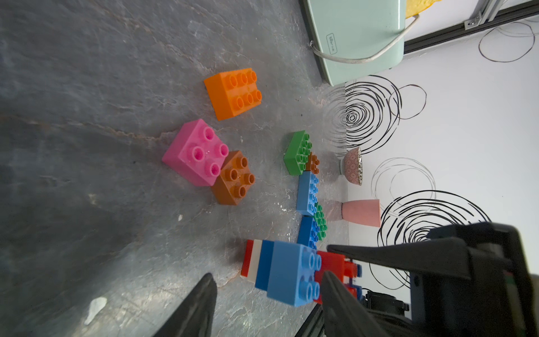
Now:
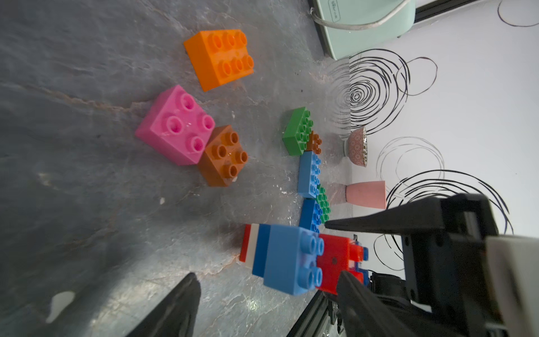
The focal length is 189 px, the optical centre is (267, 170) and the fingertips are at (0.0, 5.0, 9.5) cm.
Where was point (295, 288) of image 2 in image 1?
[296, 300]
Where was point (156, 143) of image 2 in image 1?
[180, 168]
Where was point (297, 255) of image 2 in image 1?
[299, 269]
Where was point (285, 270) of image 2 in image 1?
[287, 283]
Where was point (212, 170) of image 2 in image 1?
[224, 191]
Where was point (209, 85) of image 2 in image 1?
[223, 115]
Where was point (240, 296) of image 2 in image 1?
[242, 309]
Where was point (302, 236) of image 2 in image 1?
[303, 252]
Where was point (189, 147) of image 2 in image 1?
[207, 171]
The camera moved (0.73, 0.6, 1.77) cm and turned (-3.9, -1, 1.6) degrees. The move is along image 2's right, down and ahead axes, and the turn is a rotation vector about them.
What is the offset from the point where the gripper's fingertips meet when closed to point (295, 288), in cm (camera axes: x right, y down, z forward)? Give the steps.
Match in image 1: (296, 300)
Lens distortion: small
With the camera's turn undone = (296, 300) rotated by (3.9, 1, -1.6) degrees = (301, 281)
Shift in y = 281 - 288 = -7 px, too small to triangulate
Depth ≈ 10.0 cm
Right of the camera ≈ 1.5 cm
Down from the camera ≈ 5.9 cm
Offset = (right, down, depth) - fingertips = (1.5, 5.9, 10.0) - (0.0, 5.0, 9.5) = (1.5, 0.9, 0.5) cm
Would the fingertips close on that exact spot? yes
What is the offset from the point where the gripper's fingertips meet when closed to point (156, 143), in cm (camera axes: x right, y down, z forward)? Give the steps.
Match in image 1: (180, 168)
Lens distortion: small
With the camera's turn undone = (180, 168) rotated by (3.9, 1, -1.6) degrees = (184, 158)
Shift in x = 184 - 156 = 28 px
Pixels from centre = 184 - 267 = -83 px
Depth = (focal length * move right - pixels from centre * move ahead) / shift = (189 * 0.73 - (-83) * 1.77) / 28 = (137.97 - (-146.91)) / 28 = 284.88 / 28 = 10.2 cm
Right of the camera = (x - centre x) * depth / focal length = (156 - 267) * 10.2 / 189 = -6.0 cm
Down from the camera = (y - centre y) * depth / focal length = (143 - 170) * 10.2 / 189 = -1.5 cm
Offset = (right, down, depth) - fingertips = (-6.0, -1.5, 10.2) - (0.0, 5.0, 9.5) = (-6.0, -6.5, 0.7) cm
Would the fingertips close on that exact spot? no
